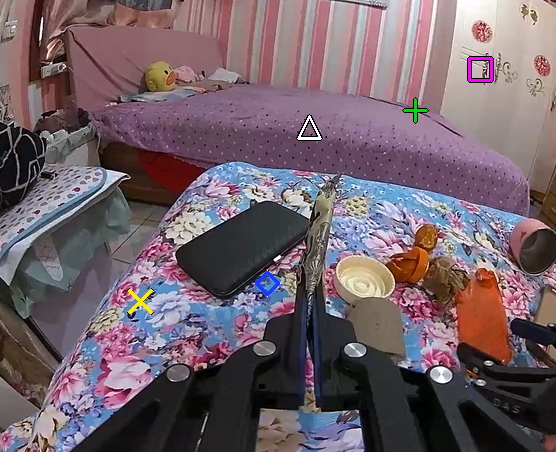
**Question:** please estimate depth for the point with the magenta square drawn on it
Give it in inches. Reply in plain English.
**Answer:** The distance between the lens and the point with the magenta square drawn on it is 62.6 inches.

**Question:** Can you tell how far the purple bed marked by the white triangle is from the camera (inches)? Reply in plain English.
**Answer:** Seen from the camera, the purple bed marked by the white triangle lies at a depth of 37.6 inches.

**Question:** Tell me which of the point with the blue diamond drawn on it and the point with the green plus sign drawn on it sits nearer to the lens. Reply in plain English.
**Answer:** In the comparison between the point with the blue diamond drawn on it and the point with the green plus sign drawn on it, the closer to the camera is the point with the blue diamond drawn on it.

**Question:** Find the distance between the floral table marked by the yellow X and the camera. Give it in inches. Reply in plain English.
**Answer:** Along the camera's viewing axis, the floral table marked by the yellow X is 8.9 inches out.

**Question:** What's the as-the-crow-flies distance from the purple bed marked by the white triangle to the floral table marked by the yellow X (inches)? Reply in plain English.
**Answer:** The purple bed marked by the white triangle and the floral table marked by the yellow X sit about 34.6 inches from each other.

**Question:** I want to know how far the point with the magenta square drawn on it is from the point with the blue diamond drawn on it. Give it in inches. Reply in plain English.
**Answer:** The distance of the point with the magenta square drawn on it from the point with the blue diamond drawn on it is about 101.2 inches.

